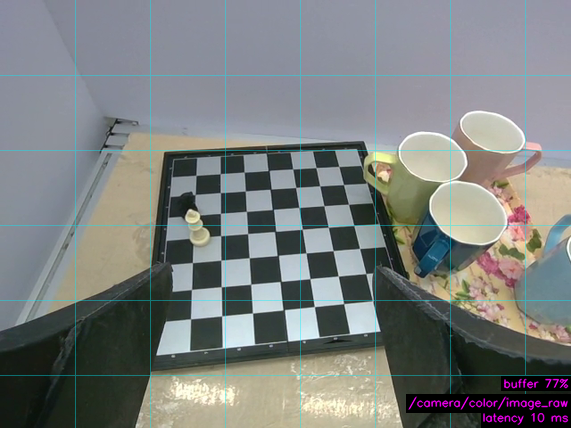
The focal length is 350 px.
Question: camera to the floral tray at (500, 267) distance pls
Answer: The depth is 18.3 inches.

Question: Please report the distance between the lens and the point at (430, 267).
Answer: 14.3 inches from the camera.

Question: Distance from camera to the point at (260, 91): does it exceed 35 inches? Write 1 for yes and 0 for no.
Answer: 0

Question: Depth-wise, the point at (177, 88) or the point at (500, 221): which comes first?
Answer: The point at (500, 221), it seems.

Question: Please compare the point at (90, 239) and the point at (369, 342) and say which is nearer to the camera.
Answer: The point at (369, 342) is closest.

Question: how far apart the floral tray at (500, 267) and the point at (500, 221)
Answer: I'd say 4.9 inches.

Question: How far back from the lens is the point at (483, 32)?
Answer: Around 17.6 inches.

